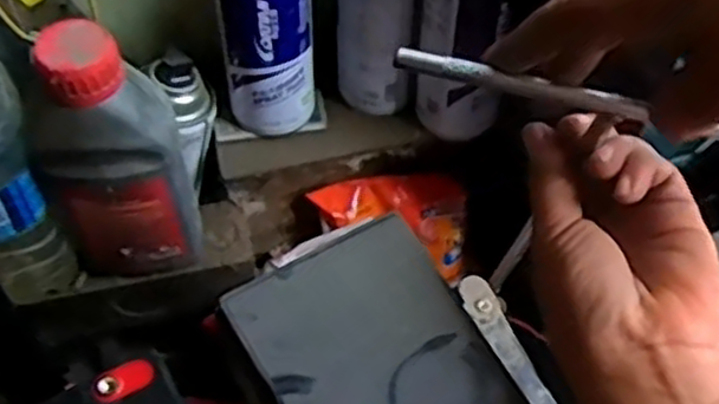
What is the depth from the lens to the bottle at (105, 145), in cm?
50.4
